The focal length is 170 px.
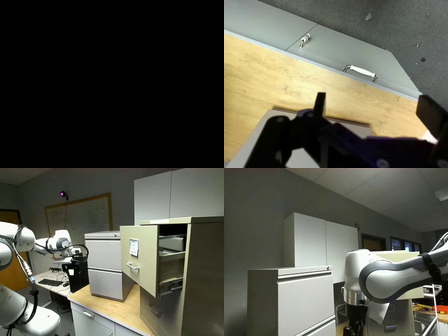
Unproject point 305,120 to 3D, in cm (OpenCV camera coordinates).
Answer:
(-1.9, 2.4, 11.0)

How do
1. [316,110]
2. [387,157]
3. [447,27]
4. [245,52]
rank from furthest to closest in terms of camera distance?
[447,27], [245,52], [316,110], [387,157]

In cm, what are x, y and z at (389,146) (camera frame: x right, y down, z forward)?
(2.8, 3.3, 9.0)

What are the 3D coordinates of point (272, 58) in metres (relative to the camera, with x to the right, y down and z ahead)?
(-0.185, -0.074, 0.498)

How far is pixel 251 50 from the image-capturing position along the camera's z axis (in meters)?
0.491

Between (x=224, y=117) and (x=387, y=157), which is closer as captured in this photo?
(x=387, y=157)

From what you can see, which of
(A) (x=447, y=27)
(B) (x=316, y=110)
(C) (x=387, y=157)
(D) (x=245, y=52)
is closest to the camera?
(C) (x=387, y=157)

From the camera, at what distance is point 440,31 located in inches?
44.01

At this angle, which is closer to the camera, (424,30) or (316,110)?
(316,110)

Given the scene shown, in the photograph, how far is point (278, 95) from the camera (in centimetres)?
55.5

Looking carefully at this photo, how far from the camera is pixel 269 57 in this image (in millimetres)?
498

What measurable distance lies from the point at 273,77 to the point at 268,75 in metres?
0.016

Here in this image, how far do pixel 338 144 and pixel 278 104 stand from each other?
0.527m

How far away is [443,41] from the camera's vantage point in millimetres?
1149

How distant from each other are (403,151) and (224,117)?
69.9 centimetres

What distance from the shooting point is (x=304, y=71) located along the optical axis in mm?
509

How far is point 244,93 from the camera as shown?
0.562 metres

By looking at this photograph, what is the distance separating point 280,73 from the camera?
0.518 meters

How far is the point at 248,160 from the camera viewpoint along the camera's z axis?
7.7 cm

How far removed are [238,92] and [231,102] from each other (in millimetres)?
55

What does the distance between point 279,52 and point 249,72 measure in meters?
0.119

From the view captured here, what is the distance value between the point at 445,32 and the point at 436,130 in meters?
1.238

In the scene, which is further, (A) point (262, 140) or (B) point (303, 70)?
(B) point (303, 70)
